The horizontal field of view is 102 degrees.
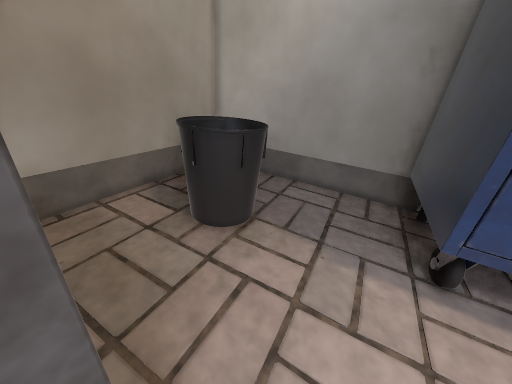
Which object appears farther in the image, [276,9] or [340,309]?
[276,9]

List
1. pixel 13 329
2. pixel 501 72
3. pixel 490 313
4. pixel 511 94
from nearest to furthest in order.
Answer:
1. pixel 13 329
2. pixel 511 94
3. pixel 501 72
4. pixel 490 313

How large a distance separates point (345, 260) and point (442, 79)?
60.6 centimetres

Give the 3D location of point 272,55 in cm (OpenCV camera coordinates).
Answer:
(6.4, -53.3, 81.4)

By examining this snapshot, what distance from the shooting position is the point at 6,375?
0.088 meters

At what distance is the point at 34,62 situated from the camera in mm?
467

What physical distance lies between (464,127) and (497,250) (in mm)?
242

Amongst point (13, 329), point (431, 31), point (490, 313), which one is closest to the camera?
point (13, 329)

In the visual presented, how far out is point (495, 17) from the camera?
1.412ft

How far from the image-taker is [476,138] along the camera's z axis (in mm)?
356

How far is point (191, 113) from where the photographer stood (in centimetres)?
90.0

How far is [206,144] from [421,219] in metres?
0.698

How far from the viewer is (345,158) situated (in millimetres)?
815

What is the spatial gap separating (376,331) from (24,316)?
442 millimetres

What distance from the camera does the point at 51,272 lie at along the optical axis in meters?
0.092

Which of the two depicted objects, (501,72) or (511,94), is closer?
(511,94)

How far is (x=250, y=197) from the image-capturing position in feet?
1.926

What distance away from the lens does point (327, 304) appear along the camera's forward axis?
392mm

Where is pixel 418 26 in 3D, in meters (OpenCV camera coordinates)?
(0.466, -0.475, 0.598)

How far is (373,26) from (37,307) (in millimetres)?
912

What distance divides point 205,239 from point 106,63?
56.5cm

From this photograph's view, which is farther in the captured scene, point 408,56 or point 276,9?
point 276,9

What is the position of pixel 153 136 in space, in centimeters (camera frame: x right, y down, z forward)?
(-38.0, -20.6, 77.2)
